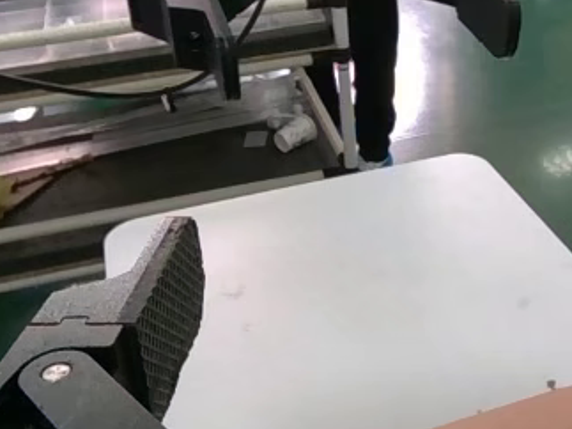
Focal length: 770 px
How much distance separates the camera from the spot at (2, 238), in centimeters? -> 151.4
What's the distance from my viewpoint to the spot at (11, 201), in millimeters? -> 1590
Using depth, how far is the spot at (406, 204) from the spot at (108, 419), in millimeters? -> 940
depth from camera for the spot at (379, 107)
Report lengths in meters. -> 1.435
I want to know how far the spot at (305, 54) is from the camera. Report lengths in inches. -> 52.4
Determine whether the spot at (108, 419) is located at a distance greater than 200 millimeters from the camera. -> no
